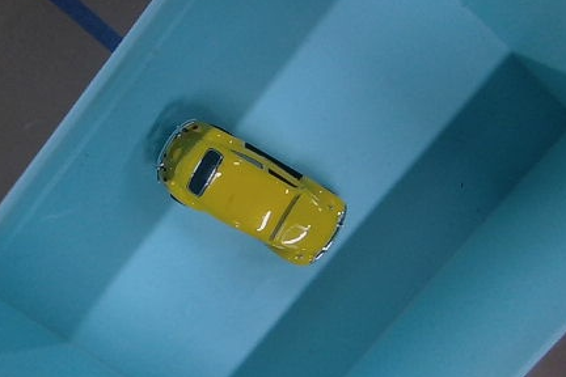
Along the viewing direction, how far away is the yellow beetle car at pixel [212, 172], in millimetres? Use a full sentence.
From the viewpoint of this photo, the yellow beetle car at pixel [212, 172] is 315 millimetres away.

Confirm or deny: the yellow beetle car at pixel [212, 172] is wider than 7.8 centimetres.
no

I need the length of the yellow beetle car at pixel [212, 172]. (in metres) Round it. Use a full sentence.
The estimate for the length of the yellow beetle car at pixel [212, 172] is 0.11 metres.

